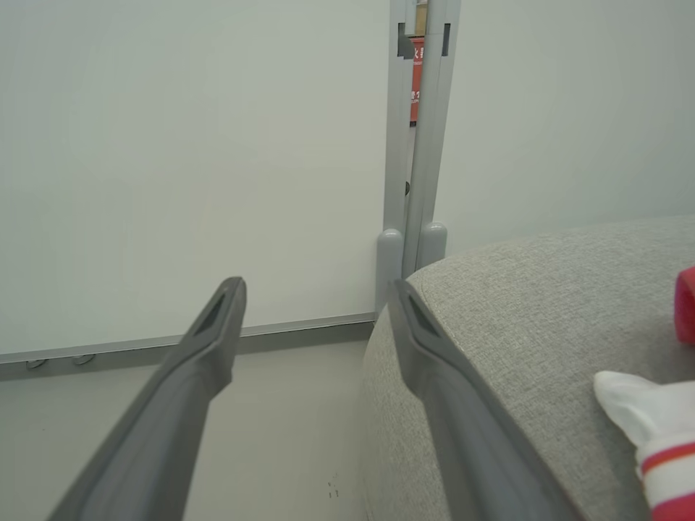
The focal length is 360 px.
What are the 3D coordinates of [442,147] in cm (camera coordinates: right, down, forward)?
(13.1, -15.8, 51.3)

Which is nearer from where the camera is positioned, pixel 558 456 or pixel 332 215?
pixel 558 456

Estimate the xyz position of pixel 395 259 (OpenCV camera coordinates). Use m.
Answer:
(0.073, -0.002, 0.567)

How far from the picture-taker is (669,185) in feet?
2.02

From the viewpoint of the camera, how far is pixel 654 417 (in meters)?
0.13

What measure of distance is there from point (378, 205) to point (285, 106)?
190mm

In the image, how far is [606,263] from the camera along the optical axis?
0.24 meters

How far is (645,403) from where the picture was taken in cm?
13.1

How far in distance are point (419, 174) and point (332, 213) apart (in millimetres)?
137

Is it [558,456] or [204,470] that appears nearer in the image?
[558,456]

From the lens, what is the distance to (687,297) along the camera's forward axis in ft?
0.51

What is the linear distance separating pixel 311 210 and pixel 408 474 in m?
0.37

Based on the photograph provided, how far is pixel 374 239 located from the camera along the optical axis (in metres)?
0.56

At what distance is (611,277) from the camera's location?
0.22 meters

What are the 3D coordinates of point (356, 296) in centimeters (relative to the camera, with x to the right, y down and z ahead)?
(1.4, 6.0, 60.5)

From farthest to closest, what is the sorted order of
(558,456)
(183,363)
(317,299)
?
(317,299)
(558,456)
(183,363)

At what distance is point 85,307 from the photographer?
51.1 cm

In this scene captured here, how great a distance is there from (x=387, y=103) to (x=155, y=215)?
34.7cm

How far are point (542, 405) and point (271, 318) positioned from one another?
0.47m

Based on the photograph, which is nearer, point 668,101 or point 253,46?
point 253,46

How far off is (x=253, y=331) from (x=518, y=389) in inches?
19.22

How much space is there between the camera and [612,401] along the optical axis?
14.3cm

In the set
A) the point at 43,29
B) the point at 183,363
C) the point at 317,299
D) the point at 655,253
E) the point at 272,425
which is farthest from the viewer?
the point at 317,299
